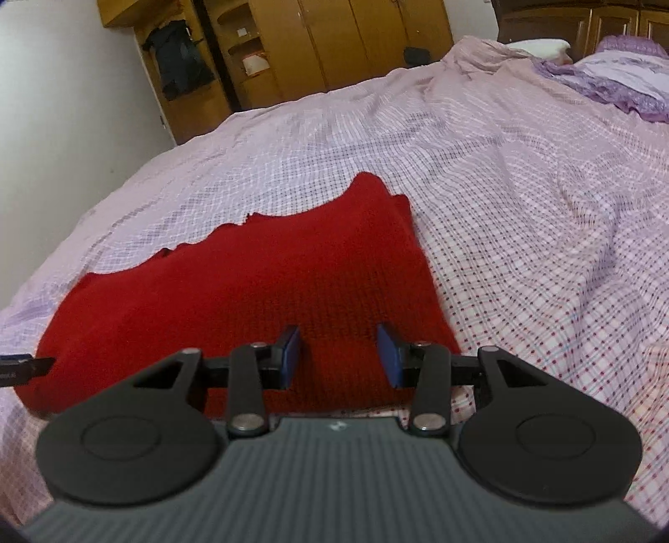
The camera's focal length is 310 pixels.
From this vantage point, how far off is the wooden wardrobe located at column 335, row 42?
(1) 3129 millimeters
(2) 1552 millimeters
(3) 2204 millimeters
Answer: (3)
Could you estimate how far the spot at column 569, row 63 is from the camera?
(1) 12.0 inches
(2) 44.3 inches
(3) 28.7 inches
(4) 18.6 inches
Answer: (3)
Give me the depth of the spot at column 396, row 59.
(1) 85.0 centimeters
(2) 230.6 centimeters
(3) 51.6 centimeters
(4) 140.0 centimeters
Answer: (2)
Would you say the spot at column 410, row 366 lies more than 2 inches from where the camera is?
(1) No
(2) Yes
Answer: (2)
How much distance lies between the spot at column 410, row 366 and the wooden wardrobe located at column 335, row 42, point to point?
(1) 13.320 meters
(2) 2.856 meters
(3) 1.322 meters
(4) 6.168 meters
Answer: (2)
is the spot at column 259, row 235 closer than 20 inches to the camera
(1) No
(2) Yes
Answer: (2)
